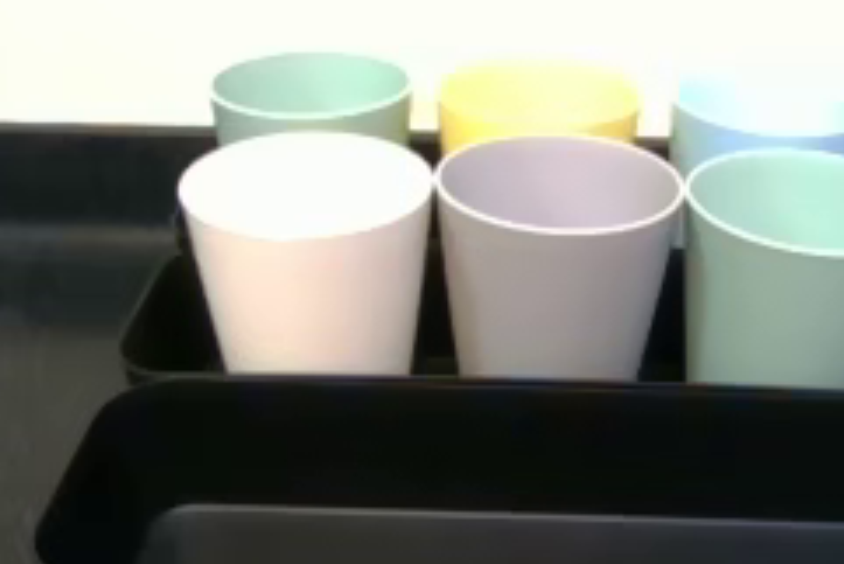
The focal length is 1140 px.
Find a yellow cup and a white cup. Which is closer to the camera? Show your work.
Yellow cup: pixel (506, 99), depth ~ 45.7 cm
White cup: pixel (306, 201), depth ~ 36.0 cm
Depths: 36.0 < 45.7
Closer: white cup
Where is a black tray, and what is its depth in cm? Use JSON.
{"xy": [327, 537], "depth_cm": 33.7}
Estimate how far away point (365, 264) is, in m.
0.33
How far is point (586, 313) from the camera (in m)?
0.34
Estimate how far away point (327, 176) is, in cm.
36.2
